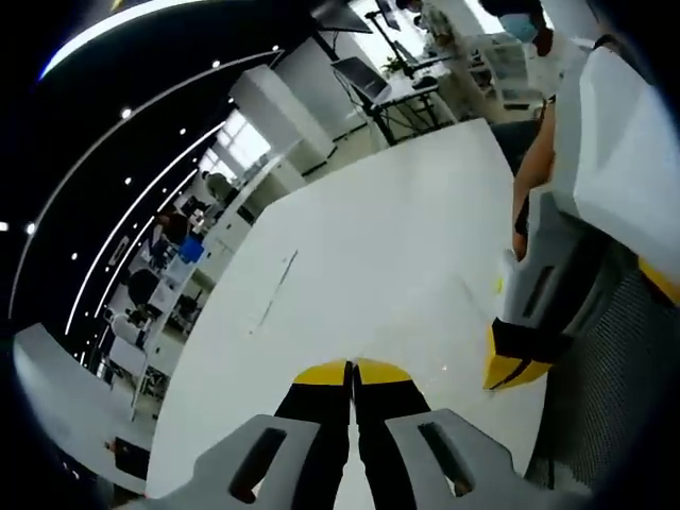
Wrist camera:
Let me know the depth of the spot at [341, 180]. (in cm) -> Its depth is about 81.0 centimeters.
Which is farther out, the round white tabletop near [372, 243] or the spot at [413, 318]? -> Looks like the round white tabletop near [372, 243].
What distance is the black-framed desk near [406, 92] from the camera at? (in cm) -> Close to 62.6 centimeters.
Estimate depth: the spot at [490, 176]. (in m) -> I'd say 0.368 meters.
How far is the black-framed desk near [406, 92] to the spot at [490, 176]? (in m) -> About 0.498 meters apart.
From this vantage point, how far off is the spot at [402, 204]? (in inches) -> Estimated at 19.3 inches.
